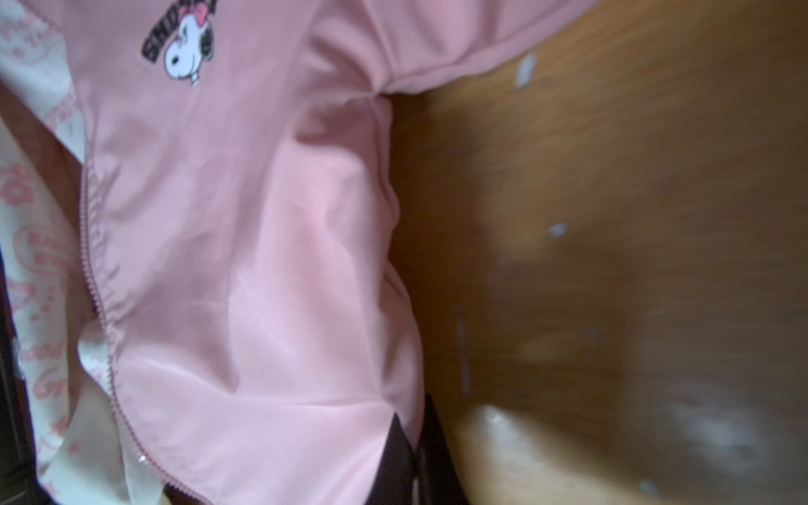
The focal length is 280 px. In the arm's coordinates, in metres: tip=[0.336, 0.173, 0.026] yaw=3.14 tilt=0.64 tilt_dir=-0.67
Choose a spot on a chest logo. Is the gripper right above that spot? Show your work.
Chest logo: at (183, 47)
Going straight down, the gripper lands at: (431, 385)
Offset right in the picture ≈ -0.124 m
Offset up in the picture ≈ 0.140 m
Picture right, in the arm's axes = (cos(yaw), sin(yaw)) = (cos(3.14), sin(3.14)) = (-1.000, 0.002)
Picture up, in the arm's axes = (-sin(yaw), cos(yaw)) = (-0.002, -1.000)
Move = offset right × picture right + offset up × picture up = -0.124 × (-1.000, 0.002) + 0.140 × (-0.002, -1.000) = (0.124, -0.140) m
New position = tip + move = (0.336, 0.173) + (0.124, -0.140) = (0.460, 0.033) m
Distance to move = √(0.124² + (-0.140)²) = 0.187 m
Lined up (within 0.02 m)? 0.187 ≥ 0.02, so no
